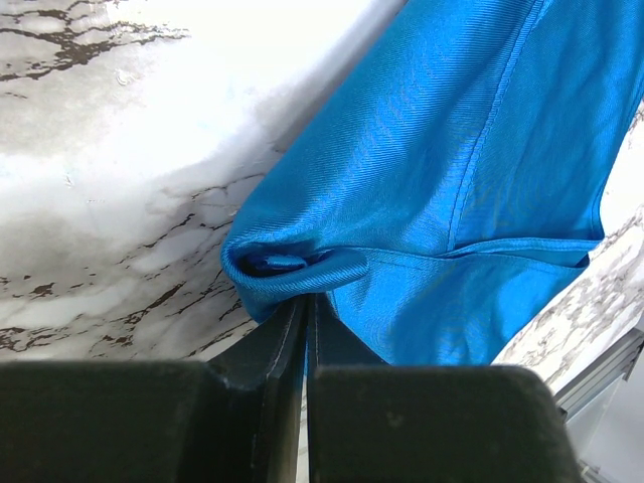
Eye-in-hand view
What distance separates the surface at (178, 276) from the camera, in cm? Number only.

13

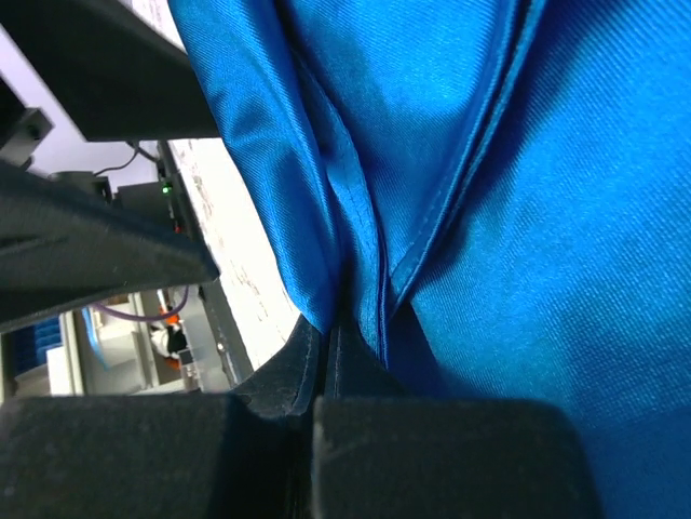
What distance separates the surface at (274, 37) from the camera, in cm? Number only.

11

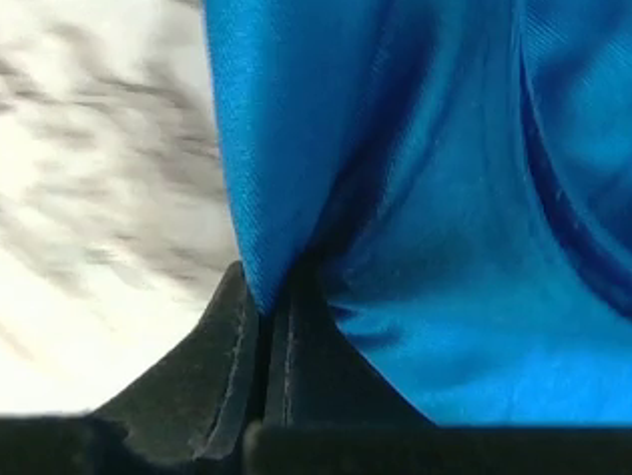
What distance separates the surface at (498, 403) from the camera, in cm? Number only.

16

